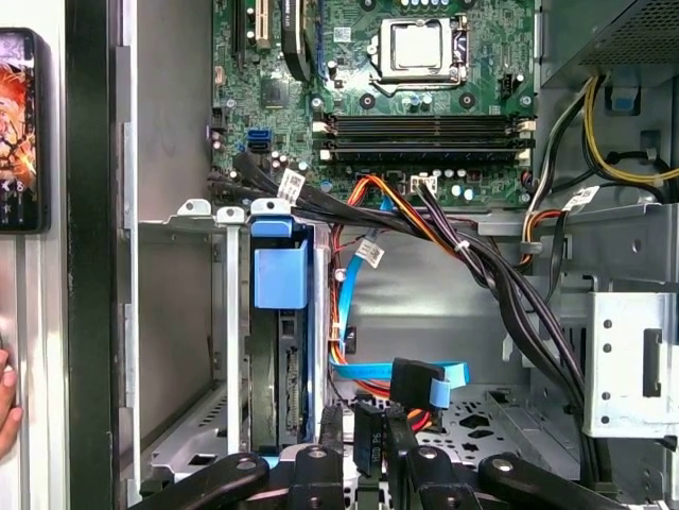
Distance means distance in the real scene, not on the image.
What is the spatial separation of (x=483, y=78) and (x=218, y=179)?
0.693 ft

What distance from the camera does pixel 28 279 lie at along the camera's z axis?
35.9 centimetres

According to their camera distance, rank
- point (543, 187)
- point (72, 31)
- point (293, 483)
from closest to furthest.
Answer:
point (293, 483), point (72, 31), point (543, 187)

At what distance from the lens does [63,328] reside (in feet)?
1.165

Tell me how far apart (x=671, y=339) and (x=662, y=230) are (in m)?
0.046

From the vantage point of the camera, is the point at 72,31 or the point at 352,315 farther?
the point at 352,315

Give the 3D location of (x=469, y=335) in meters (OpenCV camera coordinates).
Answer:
(0.104, 0.061, 0.337)

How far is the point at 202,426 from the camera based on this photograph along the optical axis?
0.773ft

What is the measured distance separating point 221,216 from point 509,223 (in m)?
0.230

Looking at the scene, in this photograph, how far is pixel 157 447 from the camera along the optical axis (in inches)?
8.26

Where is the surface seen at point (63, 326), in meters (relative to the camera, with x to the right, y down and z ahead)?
(-0.237, 0.057, 0.355)

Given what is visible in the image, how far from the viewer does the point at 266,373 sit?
190 millimetres

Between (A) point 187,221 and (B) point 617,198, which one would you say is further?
(B) point 617,198

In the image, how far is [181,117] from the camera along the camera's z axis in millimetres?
275

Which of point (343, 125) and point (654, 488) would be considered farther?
point (343, 125)

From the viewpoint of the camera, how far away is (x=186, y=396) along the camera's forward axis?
27.8cm

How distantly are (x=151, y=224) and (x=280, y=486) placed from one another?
13.5 cm

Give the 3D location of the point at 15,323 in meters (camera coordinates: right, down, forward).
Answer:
(-0.282, 0.055, 0.360)

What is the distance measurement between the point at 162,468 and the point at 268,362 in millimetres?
68

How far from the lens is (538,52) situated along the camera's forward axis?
12.48 inches

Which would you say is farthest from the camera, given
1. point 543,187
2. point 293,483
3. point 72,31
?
point 543,187

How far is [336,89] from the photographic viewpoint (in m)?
0.321

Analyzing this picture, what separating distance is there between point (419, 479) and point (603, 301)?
12.2 centimetres
